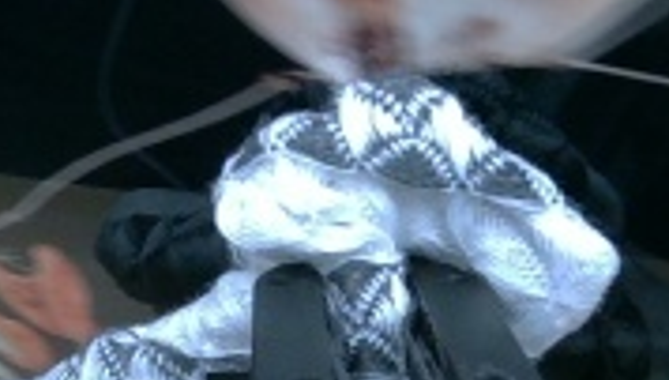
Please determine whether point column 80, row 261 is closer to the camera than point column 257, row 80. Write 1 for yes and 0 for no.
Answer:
0
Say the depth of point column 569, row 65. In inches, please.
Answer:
3.6 in
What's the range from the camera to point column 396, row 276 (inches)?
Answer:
3.7 in
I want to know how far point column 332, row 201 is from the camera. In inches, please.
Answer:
3.6 in
